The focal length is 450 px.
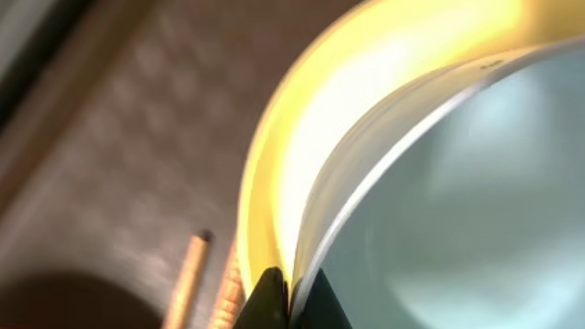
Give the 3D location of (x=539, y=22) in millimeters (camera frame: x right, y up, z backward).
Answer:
(91, 52, -163)

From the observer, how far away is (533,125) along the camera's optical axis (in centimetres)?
13.1

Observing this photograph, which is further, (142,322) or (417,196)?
(142,322)

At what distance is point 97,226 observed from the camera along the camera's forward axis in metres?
0.186

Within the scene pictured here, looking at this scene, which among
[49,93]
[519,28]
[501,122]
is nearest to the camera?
[501,122]

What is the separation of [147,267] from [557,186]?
150mm

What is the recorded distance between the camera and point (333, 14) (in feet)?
0.596

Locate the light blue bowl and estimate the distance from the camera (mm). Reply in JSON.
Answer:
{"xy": [541, 213], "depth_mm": 139}

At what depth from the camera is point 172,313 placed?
179 millimetres

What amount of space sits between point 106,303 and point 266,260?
7.1cm

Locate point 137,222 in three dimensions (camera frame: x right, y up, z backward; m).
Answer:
(-0.063, -0.024, -0.185)

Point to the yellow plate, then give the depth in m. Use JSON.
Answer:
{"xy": [404, 74], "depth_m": 0.171}

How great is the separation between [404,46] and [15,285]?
0.608 ft

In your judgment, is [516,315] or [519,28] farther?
[519,28]

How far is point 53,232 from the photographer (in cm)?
18.8

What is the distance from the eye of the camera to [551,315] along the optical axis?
142mm

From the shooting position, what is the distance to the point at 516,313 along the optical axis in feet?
0.470

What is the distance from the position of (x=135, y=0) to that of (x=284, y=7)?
0.065 meters

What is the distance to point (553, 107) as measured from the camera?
127mm
